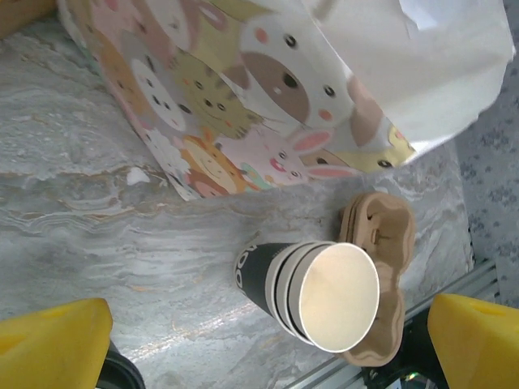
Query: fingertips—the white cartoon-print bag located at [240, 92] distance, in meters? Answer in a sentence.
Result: The white cartoon-print bag located at [240, 92] lies roughly 0.094 m from the fingertips.
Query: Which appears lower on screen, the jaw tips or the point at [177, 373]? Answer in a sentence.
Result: In the picture, the point at [177, 373] appears lower than the jaw tips.
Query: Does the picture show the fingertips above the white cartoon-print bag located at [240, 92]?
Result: No.
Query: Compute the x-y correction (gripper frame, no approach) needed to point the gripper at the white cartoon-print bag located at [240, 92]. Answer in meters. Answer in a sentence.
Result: In the gripper frame, pointing the fingers straight at the white cartoon-print bag located at [240, 92] calls for a shift of 0.012 m left and 0.052 m up.
